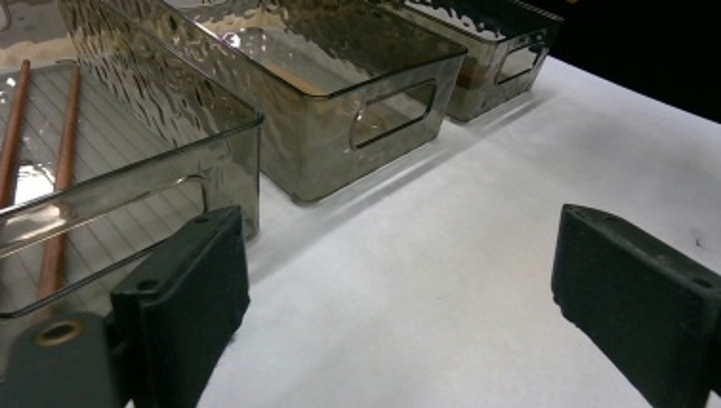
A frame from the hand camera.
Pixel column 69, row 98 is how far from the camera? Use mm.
299mm
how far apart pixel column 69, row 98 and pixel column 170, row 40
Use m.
0.086m
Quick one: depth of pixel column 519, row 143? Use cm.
36.1cm
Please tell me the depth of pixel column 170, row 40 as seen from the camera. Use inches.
11.3in
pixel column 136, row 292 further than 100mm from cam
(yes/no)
no
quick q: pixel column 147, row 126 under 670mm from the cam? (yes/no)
yes
